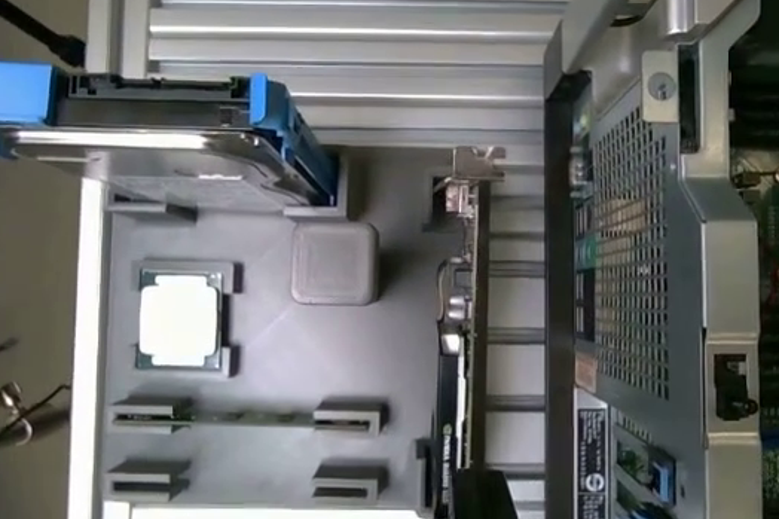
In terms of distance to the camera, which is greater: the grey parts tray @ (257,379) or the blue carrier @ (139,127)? grey parts tray
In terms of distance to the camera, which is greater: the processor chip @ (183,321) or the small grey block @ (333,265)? processor chip
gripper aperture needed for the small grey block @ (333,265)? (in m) 0.030
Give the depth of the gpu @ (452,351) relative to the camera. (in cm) 25.8
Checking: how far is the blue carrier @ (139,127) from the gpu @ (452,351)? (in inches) 5.9
